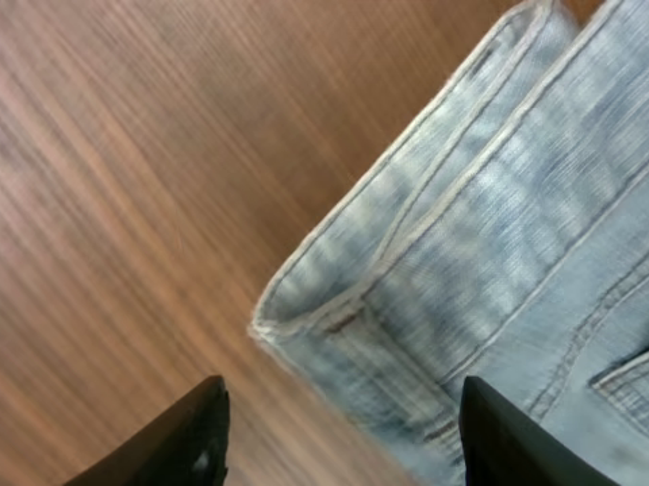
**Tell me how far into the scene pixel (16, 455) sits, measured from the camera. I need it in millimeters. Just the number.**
160

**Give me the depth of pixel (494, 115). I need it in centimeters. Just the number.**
13.5

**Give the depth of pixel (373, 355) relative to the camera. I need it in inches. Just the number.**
5.9

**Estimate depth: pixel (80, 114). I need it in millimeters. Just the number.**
130

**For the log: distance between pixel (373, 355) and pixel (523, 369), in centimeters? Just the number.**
5.8

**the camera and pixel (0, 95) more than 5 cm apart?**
Yes

